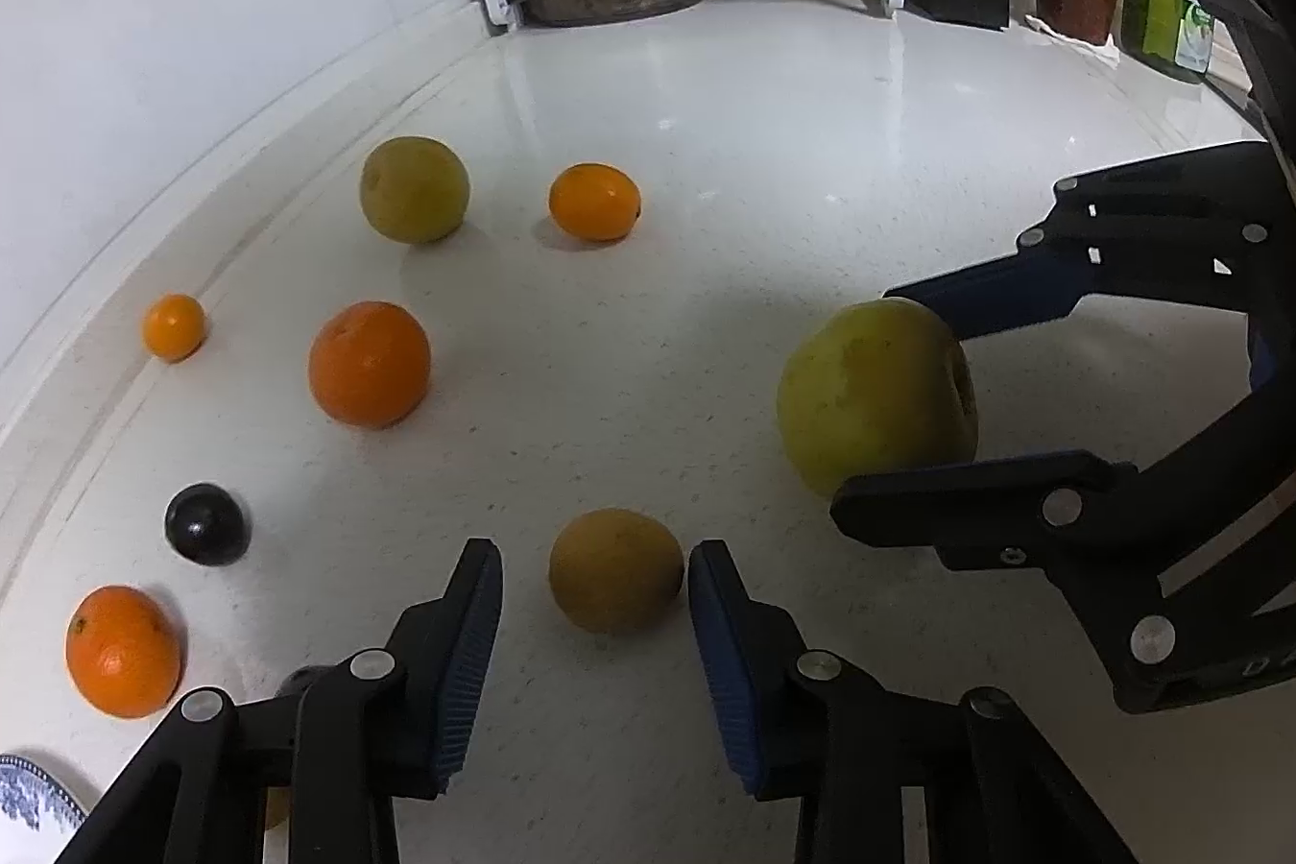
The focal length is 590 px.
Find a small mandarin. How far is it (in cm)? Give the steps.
Position in the image: (592, 202)
Edges: (548, 202), (640, 202)
Size in the image = 640 - 548 = 92 px
Actual size ≈ 3.5 cm
Distance from the camera = focal length × actual size / size in the image = 590 × 3.5 / 92 = 22.4 cm
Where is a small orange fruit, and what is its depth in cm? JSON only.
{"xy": [369, 362], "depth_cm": 16.3}
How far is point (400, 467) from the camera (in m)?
0.171
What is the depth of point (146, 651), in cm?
12.0
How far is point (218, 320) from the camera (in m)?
0.259
